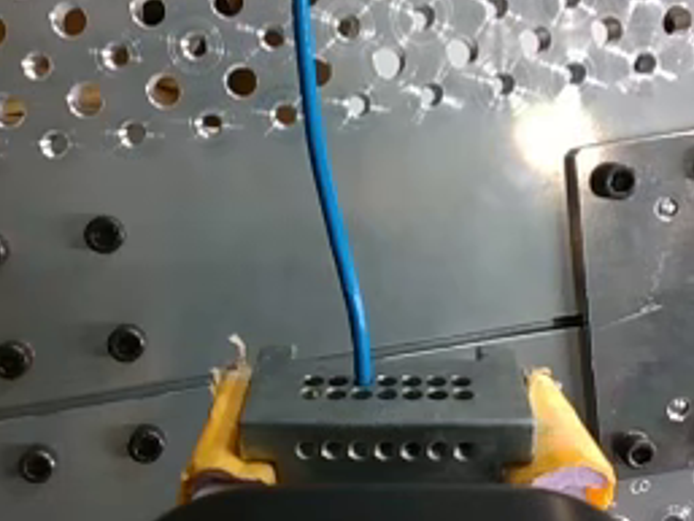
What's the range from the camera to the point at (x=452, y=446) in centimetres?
About 10.5 centimetres.
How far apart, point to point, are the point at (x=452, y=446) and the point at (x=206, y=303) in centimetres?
About 13.3 centimetres.
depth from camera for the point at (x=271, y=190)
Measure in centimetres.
About 22.3 centimetres.
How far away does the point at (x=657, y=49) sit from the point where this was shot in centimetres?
About 22.6 centimetres.
